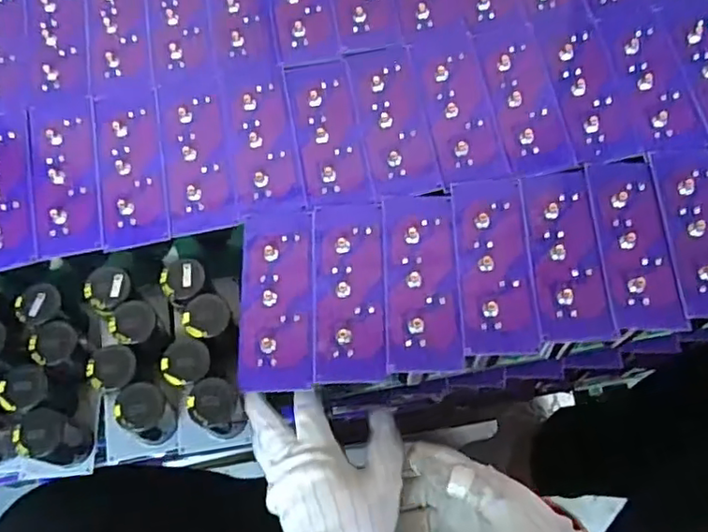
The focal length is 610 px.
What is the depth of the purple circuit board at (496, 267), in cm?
45.1
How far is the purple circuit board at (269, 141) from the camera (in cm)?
49.6
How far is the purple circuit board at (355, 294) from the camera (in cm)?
45.0
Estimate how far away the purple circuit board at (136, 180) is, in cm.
49.7
